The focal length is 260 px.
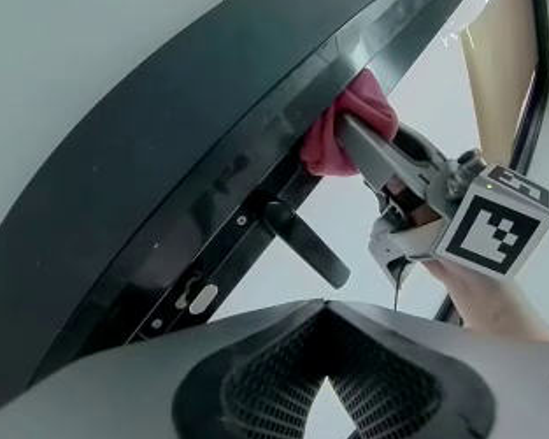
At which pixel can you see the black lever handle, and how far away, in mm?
(302, 239), 228 mm

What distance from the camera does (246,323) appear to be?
91 mm

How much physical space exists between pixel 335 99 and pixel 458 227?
0.15m

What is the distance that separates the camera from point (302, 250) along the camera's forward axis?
230mm

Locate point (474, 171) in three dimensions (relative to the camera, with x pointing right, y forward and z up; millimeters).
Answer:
(164, 177, 33)

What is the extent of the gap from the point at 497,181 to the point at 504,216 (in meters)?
0.03

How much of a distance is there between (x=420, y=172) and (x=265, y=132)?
135mm

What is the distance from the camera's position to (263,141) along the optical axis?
186 millimetres

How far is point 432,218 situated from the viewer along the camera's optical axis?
0.626ft

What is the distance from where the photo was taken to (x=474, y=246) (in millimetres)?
167

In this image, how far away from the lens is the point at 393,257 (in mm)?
240

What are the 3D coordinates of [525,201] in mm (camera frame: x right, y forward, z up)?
(169, 133, 3)

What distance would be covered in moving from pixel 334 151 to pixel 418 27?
0.20m

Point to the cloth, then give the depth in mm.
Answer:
(327, 139), 231 mm

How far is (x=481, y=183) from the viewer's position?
0.486 feet

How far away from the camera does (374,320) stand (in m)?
0.09
